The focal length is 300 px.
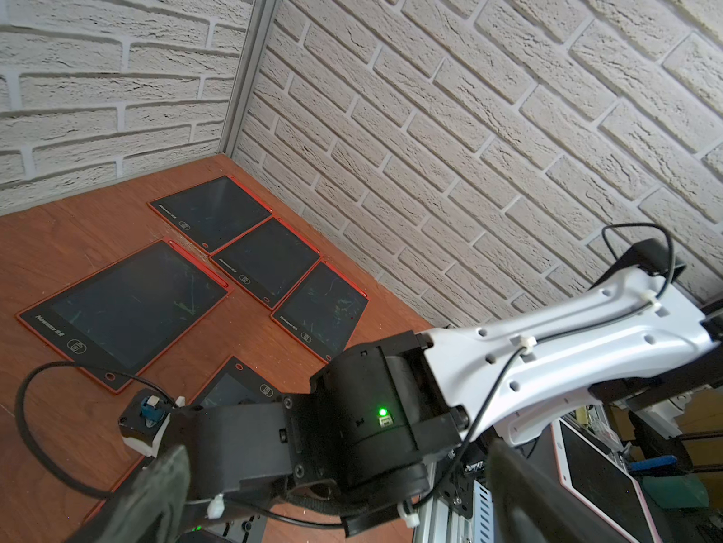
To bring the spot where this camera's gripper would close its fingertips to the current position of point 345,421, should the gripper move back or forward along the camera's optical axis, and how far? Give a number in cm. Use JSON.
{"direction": "forward", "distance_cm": 8.6}

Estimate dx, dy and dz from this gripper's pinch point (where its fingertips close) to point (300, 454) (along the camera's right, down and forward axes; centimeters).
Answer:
(-3.0, 5.0, 8.3)

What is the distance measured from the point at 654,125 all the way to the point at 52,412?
88.1 centimetres

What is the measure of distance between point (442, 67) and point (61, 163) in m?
0.633

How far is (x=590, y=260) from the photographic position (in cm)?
62.2

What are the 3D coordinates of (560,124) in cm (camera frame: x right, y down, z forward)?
(33.4, -23.2, 54.7)

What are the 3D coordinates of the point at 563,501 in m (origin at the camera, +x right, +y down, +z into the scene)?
(0.046, 0.049, 0.071)

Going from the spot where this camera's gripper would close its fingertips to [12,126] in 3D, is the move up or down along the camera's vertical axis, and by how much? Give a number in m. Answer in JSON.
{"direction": "up", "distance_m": 0.225}

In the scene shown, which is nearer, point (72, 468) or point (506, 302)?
point (72, 468)

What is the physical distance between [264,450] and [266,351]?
314 mm

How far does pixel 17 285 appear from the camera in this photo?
0.340 metres

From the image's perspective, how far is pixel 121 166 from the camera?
0.519 meters

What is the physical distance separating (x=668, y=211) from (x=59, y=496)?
35.53 inches

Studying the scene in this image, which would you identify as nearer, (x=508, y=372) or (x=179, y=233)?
(x=508, y=372)

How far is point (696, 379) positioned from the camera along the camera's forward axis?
0.726ft

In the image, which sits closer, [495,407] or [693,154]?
[495,407]

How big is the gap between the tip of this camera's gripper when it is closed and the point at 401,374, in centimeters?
10.0

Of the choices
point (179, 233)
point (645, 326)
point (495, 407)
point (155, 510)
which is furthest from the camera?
point (179, 233)

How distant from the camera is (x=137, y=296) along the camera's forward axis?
409 millimetres

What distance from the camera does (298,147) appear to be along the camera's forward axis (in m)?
0.698

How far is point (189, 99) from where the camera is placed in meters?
0.576

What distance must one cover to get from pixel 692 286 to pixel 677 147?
242 mm

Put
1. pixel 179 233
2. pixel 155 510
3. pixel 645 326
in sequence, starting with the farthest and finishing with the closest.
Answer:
pixel 179 233 → pixel 645 326 → pixel 155 510

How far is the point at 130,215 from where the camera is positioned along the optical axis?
0.484 metres

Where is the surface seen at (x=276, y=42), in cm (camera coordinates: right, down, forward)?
(-17.5, -43.6, 62.1)

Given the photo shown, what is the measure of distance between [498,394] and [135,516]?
184 millimetres

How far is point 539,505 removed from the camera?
0.240ft
